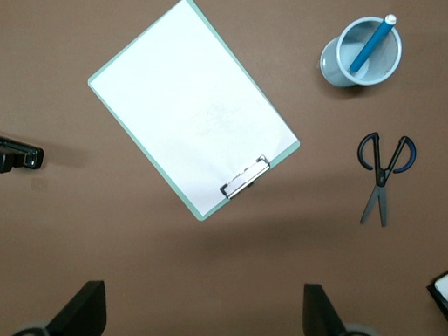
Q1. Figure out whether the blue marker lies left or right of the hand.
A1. right

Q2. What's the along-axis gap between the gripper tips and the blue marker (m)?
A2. 0.300 m

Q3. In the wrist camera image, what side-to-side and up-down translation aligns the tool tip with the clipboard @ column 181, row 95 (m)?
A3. 0.065 m left, 0.135 m up

